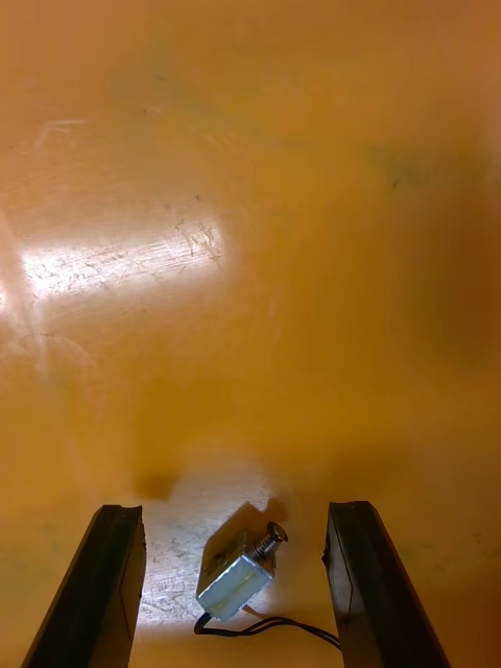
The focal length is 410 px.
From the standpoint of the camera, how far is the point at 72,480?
11.3 centimetres

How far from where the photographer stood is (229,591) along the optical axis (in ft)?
0.345

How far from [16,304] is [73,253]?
21mm

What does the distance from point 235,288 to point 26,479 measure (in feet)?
0.260

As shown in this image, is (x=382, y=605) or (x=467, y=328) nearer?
(x=382, y=605)

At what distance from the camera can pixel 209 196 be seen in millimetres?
97

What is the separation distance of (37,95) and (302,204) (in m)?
0.067

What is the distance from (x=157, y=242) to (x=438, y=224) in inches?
2.63

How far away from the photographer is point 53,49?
92 millimetres

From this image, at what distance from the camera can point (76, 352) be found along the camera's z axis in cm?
10.6

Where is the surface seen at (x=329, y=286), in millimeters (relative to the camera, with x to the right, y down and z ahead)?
(21, -9, 99)

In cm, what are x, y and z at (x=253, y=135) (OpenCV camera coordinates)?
(0.3, -4.3, 9.4)

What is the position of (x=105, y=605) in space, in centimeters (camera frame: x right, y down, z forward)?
(-2.4, 5.0, 7.2)

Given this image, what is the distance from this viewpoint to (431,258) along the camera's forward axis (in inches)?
3.82

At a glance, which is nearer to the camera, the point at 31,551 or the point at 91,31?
the point at 91,31

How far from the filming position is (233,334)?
0.337ft

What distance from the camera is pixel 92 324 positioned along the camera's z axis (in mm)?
104

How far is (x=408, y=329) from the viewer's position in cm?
10.0

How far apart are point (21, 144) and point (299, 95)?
2.61 inches

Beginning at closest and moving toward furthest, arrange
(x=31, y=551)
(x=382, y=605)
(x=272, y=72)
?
(x=382, y=605), (x=272, y=72), (x=31, y=551)

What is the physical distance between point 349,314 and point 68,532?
99mm

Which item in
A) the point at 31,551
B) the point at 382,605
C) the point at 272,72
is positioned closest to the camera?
the point at 382,605
